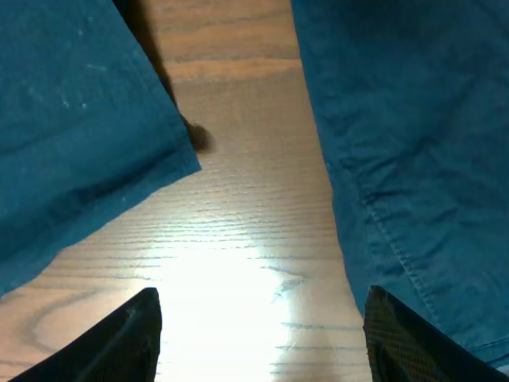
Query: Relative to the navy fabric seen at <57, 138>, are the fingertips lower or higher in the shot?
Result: In the shot, the fingertips appear lower than the navy fabric seen at <57, 138>.
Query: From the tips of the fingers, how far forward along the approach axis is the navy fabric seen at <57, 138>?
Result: Around 220 mm forward.
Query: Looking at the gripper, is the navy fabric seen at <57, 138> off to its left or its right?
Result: It's left for the navy fabric seen at <57, 138>.
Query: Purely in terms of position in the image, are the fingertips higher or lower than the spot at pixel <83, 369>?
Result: In the image, the fingertips appear higher than the spot at pixel <83, 369>.
